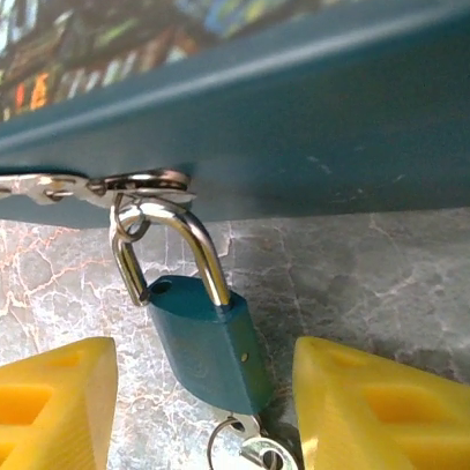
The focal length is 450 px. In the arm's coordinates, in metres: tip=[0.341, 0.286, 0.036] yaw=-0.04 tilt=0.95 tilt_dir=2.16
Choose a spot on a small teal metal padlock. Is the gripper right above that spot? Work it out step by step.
Small teal metal padlock: at (207, 344)
Going straight down, the gripper lands at: (206, 358)
Gap right in the image ≈ 0.006 m
Gap up in the image ≈ 0.003 m
Image right, in the arm's axes = (cos(yaw), sin(yaw)) = (cos(-0.04), sin(-0.04)) = (0.999, -0.040)
Image up, in the arm's axes = (-sin(yaw), cos(yaw)) = (0.040, 0.999)
Move = gap right × image right + gap up × image up = 0.006 × (0.999, -0.040) + 0.003 × (0.040, 0.999) = (0.006, 0.003) m
Goal = tip + move = (0.341, 0.286) + (0.006, 0.003) = (0.347, 0.289) m
Length of the move = √(0.006² + 0.003²) = 0.007 m
Lined up (within 0.02 m)? 0.007 < 0.02, so yes
